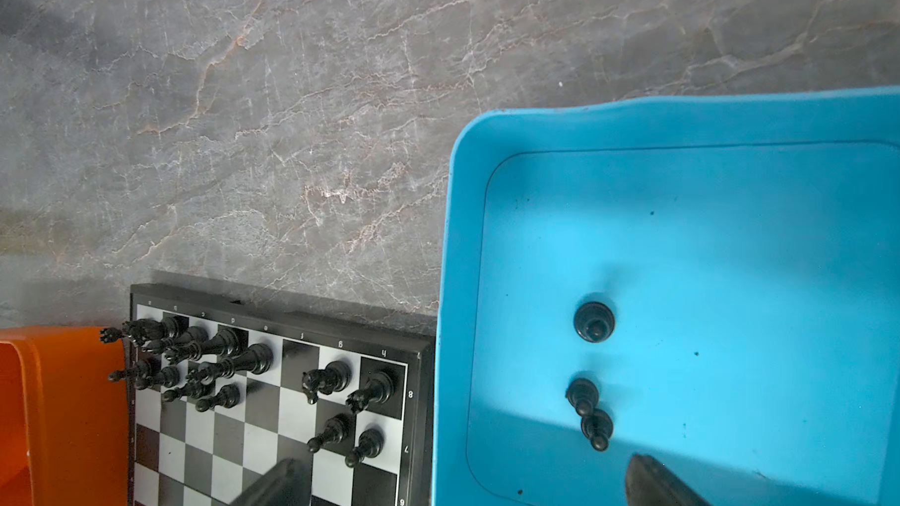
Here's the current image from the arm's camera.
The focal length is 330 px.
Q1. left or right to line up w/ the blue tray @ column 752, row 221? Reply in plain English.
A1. To grasp the blue tray @ column 752, row 221, the jaws have to slide right.

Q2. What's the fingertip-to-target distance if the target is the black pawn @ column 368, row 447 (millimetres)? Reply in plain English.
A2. Straight-line range from the fingertips to the black pawn @ column 368, row 447: 123 millimetres.

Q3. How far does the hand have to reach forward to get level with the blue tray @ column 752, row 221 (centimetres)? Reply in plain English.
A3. To be level with the blue tray @ column 752, row 221, the gripper must still advance 8.4 centimetres.

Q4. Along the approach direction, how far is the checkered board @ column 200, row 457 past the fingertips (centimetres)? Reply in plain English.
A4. The along-axis distance from the fingertips to the checkered board @ column 200, row 457 works out to 11.5 centimetres.

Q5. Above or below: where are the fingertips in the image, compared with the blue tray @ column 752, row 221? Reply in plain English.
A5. In the image, the fingertips are below the blue tray @ column 752, row 221.

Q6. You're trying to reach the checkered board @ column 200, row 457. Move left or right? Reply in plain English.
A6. Compared with the jaws, the checkered board @ column 200, row 457 is off to the left.

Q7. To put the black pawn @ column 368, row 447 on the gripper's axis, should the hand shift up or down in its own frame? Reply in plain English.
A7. In the gripper's own frame, the vertical direction toward the black pawn @ column 368, row 447 is down.

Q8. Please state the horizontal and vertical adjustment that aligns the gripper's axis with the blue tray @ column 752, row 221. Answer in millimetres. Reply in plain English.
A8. The sideways and vertical offset from the gripper's axis to the blue tray @ column 752, row 221 is 132 millimetres right and 43 millimetres up.

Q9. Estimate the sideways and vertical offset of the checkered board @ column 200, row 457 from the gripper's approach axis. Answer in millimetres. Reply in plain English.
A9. To line the gripper up with the checkered board @ column 200, row 457 in its own frame, it should move 204 millimetres left and 142 millimetres down.

